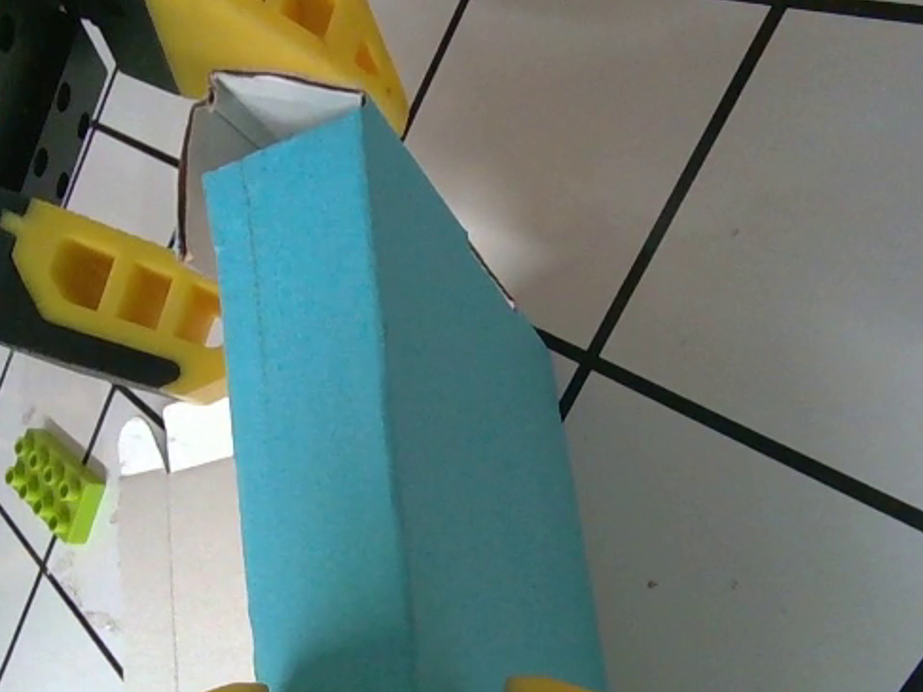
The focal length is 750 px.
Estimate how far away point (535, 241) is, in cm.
22.0
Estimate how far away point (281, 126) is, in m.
0.114
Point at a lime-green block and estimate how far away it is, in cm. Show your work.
Position in the image: (59, 488)
Opposite edges: (33, 510), (81, 461)
Apparent size = √((81 − 33)² + (510 − 461)²) = 69 px
True size ≈ 3.3 cm
Distance = focal length × true size ÷ apparent size = 750 × 3.3 ÷ 69 = 35.9 cm
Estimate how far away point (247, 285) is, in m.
0.099
